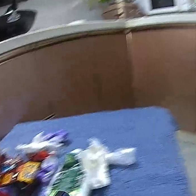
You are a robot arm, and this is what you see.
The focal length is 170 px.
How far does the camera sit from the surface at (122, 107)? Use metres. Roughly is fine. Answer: I'd say 1.11 m.
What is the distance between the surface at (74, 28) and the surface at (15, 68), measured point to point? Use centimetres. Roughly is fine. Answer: ~33 cm
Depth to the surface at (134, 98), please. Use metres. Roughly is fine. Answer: It's roughly 1.19 m from the lens.
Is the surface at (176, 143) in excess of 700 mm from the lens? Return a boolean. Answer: false
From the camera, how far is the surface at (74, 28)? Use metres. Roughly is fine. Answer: Maybe 0.79 m.
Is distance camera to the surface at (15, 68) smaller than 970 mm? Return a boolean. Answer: true
